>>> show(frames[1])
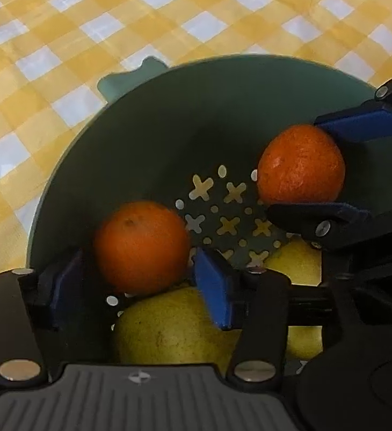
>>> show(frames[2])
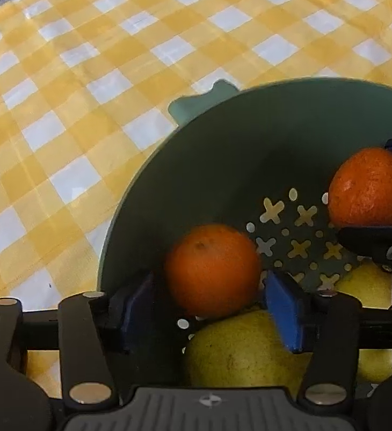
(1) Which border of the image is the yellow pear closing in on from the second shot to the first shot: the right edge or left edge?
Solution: left edge
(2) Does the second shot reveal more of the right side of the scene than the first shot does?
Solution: no
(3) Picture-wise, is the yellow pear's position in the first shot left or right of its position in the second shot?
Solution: left
